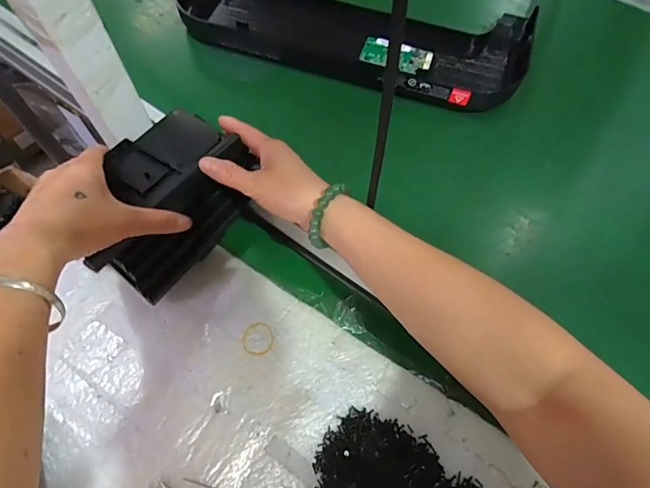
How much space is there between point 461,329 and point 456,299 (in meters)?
0.021

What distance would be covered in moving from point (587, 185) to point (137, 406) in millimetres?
554

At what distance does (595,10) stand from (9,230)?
2.707 ft

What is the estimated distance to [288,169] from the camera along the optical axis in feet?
1.183

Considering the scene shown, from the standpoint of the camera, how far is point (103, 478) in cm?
35.0

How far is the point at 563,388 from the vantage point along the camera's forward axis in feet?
0.833

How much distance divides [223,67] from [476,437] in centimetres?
53.7

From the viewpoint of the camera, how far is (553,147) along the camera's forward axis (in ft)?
1.783

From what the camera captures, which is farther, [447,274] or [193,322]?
[193,322]

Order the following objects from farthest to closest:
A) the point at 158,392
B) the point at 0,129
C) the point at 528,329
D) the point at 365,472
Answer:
the point at 0,129
the point at 158,392
the point at 365,472
the point at 528,329

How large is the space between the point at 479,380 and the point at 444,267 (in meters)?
0.083

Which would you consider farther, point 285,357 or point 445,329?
point 285,357

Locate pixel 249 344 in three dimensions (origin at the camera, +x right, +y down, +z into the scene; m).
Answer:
(-0.073, 0.096, 0.402)

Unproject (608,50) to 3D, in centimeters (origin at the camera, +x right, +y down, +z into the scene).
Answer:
(45.4, -31.1, 67.2)

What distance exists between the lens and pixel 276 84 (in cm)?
55.3

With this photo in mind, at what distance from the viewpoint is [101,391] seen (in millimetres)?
381

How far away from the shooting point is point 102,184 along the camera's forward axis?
1.066 feet

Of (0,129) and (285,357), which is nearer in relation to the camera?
(285,357)

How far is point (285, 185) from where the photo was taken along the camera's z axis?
0.354 meters

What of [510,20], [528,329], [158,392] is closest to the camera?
[528,329]

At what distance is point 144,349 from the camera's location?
40.0cm

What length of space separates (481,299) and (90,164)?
315 millimetres

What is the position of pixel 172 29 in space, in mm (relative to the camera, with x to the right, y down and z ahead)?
(-226, -317, 620)
